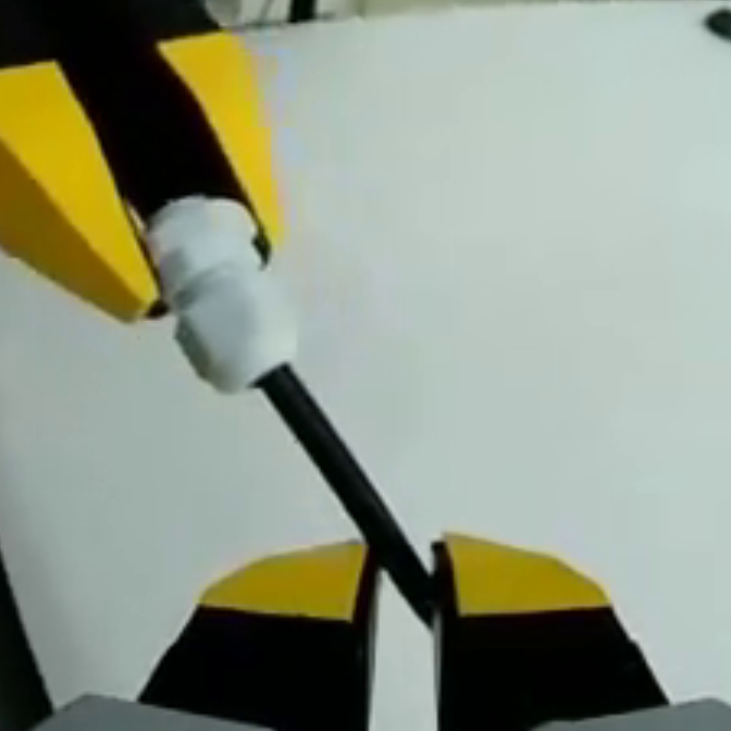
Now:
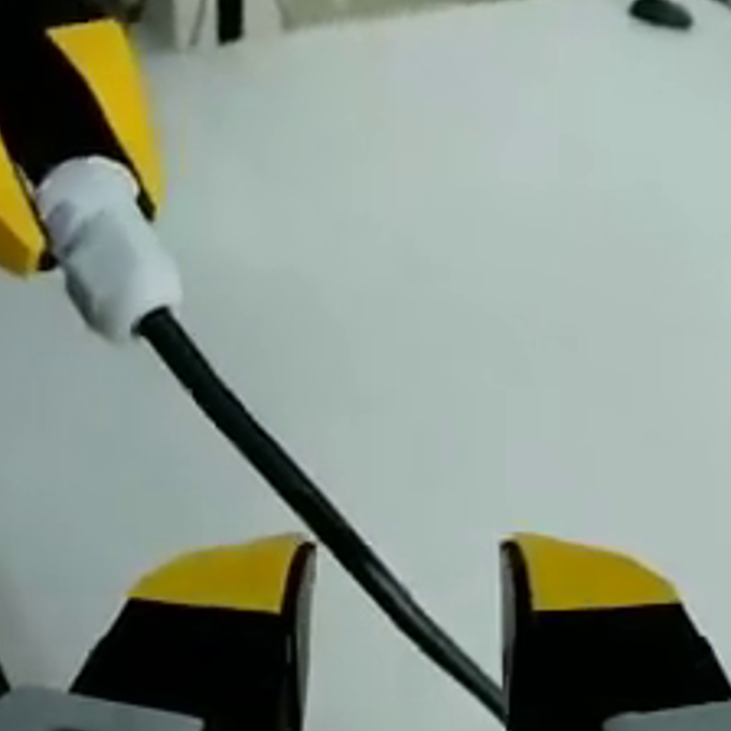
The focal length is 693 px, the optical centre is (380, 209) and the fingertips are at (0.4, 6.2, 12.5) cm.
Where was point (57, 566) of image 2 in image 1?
[102, 566]
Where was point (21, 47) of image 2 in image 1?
[129, 64]
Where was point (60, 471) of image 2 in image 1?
[111, 469]
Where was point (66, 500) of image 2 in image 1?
[116, 500]
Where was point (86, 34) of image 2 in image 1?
[200, 49]
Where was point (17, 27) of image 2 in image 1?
[125, 40]
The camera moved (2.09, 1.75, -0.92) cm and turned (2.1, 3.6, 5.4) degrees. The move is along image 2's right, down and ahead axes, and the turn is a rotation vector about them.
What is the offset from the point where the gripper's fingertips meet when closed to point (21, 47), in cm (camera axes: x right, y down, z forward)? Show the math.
Same point in image 1: (129, 64)
Lens distortion: too large to triangulate
Estimated depth ≈ 13.6 cm
Right of the camera ≈ -8.0 cm
Down from the camera ≈ -3.6 cm
From the fingertips = (right, down, depth) - fingertips = (-8.0, -3.6, 13.6) - (0.4, 6.2, 12.5) = (-8.4, -9.8, 1.1) cm
Would closing now pinch that exact spot? no
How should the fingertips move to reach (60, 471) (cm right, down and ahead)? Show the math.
Same point in image 1: (111, 469)
Lens distortion: too large to triangulate
Estimated depth ≈ 29.1 cm
Right of the camera ≈ -15.4 cm
Down from the camera ≈ 12.6 cm
From the fingertips = (right, down, depth) - fingertips = (-15.4, 12.6, 29.1) - (0.4, 6.2, 12.5) = (-15.8, 6.4, 16.6) cm
Would closing now pinch that exact spot? no
